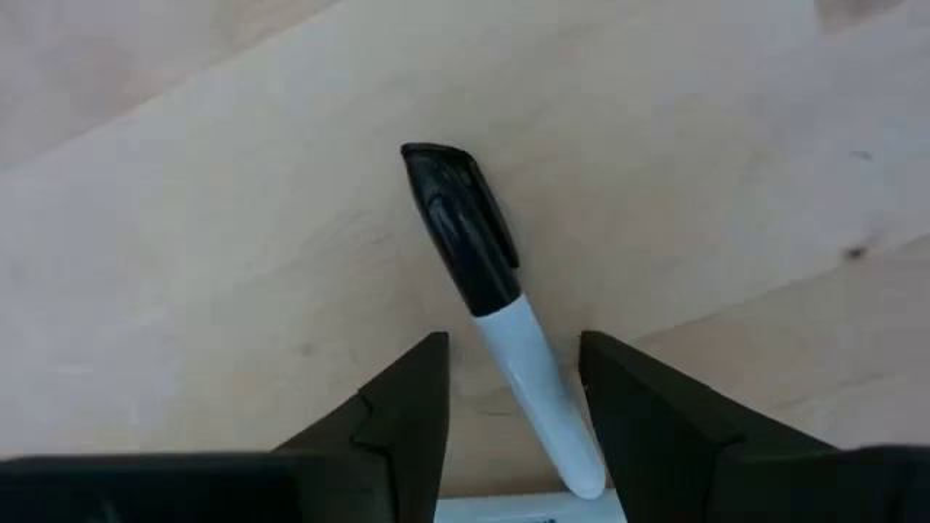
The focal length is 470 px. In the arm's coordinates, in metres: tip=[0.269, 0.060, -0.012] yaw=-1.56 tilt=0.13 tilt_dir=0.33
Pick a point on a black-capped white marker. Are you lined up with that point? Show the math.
Black-capped white marker: at (502, 342)
Where the gripper would land: (512, 348)
Offset right in the picture ≈ -0.002 m
Offset up in the picture ≈ 0.004 m
Picture right, in the arm's axes = (cos(yaw), sin(yaw)) = (cos(-1.56), sin(-1.56)) = (0.011, -1.000)
Picture up, in the arm's axes = (-sin(yaw), cos(yaw)) = (1.000, 0.011)
Move = offset right * picture right + offset up * picture up = -0.002 * (0.011, -1.000) + 0.004 * (1.000, 0.011) = (0.004, 0.002) m
Goal = tip + move = (0.269, 0.060) + (0.004, 0.002) = (0.273, 0.062) m
Length of the move = sqrt(0.004^2 + 0.002^2) = 0.004 m
Lined up (within 0.02 m)? 0.004 < 0.02, so yes
